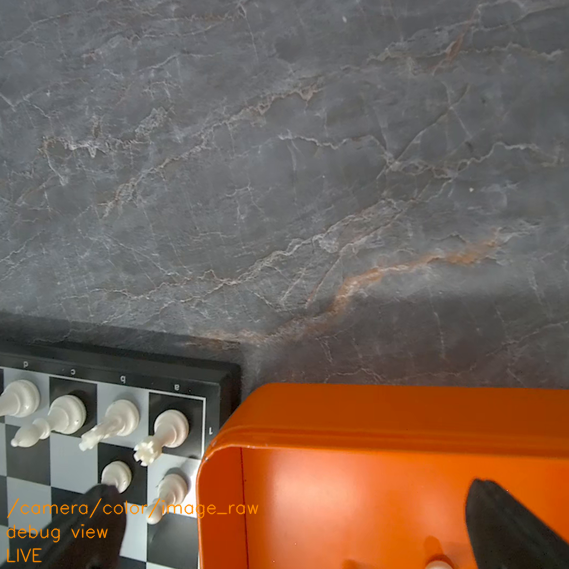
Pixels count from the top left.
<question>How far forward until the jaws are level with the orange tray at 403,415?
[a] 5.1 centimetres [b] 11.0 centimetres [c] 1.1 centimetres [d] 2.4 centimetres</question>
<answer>[a] 5.1 centimetres</answer>
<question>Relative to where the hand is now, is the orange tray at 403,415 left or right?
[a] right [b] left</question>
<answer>[a] right</answer>
